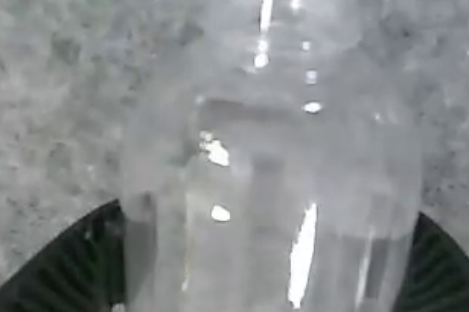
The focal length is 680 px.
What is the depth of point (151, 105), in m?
0.118
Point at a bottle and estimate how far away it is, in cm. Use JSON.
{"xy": [271, 151], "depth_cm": 11.7}
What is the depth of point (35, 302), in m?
0.101
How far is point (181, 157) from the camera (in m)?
0.118
